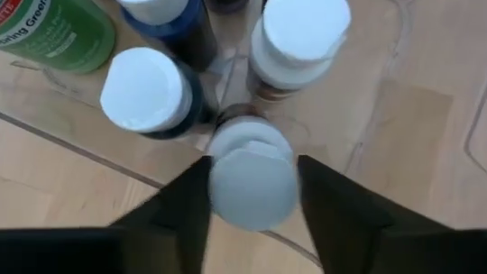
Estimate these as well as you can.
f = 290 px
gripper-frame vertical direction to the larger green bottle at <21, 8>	up
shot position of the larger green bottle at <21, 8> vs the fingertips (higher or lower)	higher
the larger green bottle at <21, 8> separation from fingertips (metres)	0.11
